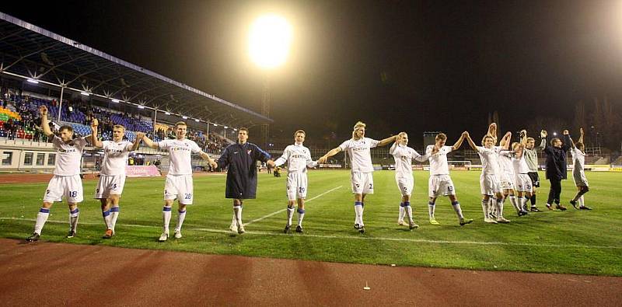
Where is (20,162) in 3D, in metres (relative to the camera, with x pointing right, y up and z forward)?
(-28.61, -0.84, 29.77)

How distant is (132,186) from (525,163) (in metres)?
19.7

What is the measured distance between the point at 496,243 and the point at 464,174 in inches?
1478

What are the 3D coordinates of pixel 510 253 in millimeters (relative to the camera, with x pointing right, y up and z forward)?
(3416, -1718, 5176)

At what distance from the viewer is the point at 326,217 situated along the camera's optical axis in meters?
8.97

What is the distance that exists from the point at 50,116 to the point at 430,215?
41041 millimetres

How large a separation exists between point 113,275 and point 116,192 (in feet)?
9.37

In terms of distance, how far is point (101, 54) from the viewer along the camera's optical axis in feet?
105

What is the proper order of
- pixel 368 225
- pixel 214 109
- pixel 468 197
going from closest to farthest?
pixel 368 225 → pixel 468 197 → pixel 214 109

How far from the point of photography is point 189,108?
52844 millimetres

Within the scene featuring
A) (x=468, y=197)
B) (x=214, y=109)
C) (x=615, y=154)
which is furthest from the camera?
(x=615, y=154)

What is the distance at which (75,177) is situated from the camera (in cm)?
631

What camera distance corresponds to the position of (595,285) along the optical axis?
12.5 feet

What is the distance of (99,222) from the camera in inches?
302

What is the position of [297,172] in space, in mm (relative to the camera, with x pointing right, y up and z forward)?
(-314, -431, 6980)

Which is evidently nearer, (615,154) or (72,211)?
(72,211)

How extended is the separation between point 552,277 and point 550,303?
95 centimetres

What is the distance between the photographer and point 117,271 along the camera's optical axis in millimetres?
4242

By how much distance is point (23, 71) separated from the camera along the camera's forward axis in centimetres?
3322

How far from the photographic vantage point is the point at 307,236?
6.44 metres

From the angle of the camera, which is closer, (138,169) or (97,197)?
(97,197)

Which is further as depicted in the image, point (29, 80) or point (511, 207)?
point (29, 80)

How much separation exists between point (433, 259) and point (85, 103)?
49.2m
